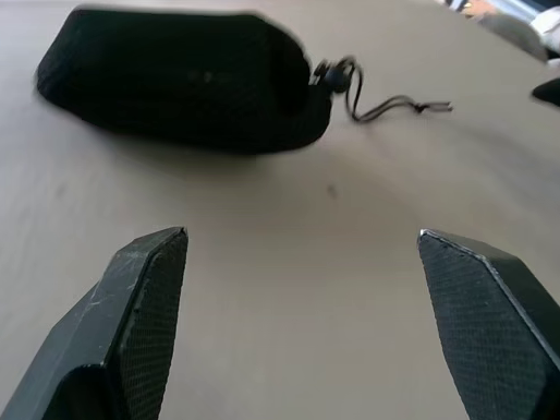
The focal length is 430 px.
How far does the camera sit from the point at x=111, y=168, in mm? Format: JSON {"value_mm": 190}
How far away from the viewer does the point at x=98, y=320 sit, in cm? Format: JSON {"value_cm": 6.3}
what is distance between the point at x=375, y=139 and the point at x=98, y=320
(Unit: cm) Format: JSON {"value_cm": 24.7}
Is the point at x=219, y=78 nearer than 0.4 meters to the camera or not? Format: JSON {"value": true}
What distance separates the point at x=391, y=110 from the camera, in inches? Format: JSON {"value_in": 12.6}
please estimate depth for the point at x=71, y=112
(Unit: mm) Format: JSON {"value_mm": 195}
